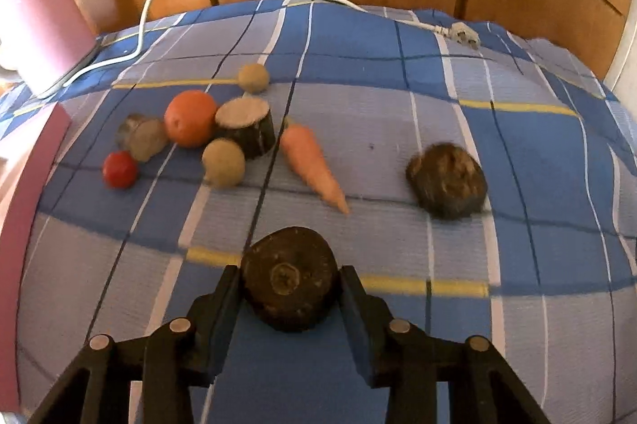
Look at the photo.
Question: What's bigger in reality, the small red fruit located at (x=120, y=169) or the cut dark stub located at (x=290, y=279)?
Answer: The cut dark stub

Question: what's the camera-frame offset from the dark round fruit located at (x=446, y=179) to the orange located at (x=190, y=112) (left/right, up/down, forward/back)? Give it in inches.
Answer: 5.7 inches to the left, 1.8 inches up, 1.4 inches forward

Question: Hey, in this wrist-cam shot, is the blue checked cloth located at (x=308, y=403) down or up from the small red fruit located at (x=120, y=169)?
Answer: Down

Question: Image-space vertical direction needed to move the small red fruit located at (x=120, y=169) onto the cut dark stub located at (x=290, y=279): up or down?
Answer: Down

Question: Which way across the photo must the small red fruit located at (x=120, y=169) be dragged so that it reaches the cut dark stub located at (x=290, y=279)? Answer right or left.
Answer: Right

